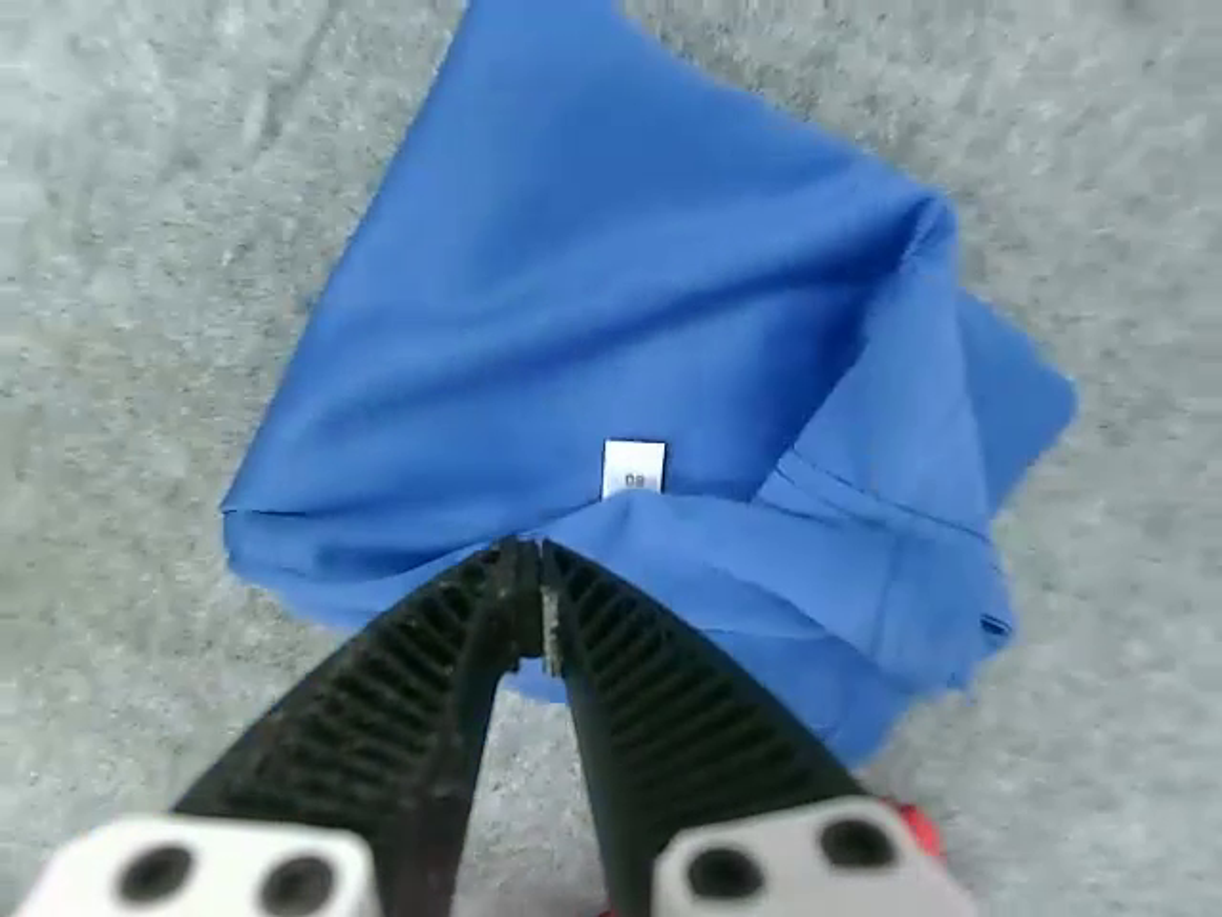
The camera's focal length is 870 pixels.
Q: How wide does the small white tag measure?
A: 1.6 cm
